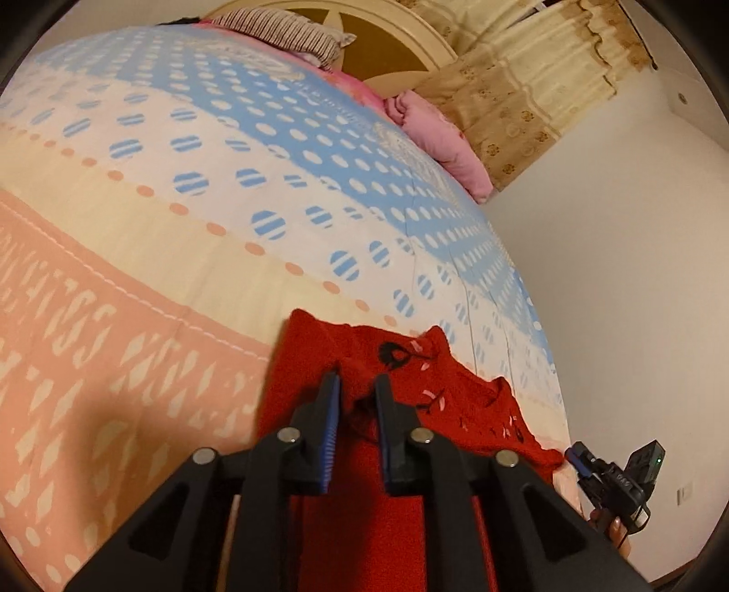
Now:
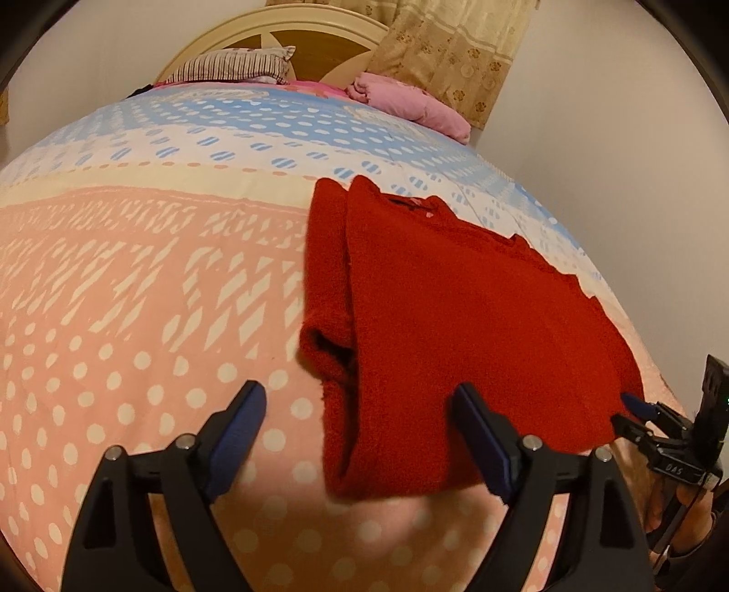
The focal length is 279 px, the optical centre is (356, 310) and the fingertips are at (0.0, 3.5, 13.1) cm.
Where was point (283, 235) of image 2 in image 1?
[227, 407]
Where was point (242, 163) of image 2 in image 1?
[210, 210]
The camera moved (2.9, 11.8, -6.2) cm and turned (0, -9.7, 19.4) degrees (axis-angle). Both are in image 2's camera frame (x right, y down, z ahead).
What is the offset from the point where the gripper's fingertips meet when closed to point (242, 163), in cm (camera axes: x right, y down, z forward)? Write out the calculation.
Match in image 1: (210, 210)
Lens distortion: too large to triangulate
Estimated depth ≈ 24.9 cm
Right of the camera ≈ -12.1 cm
Down from the camera ≈ -15.6 cm
From the fingertips = (right, down, depth) − fingertips = (-12.1, -15.6, 24.9) − (0.0, 3.5, 13.1) = (-12.1, -19.1, 11.8) cm
Between the fingers? no
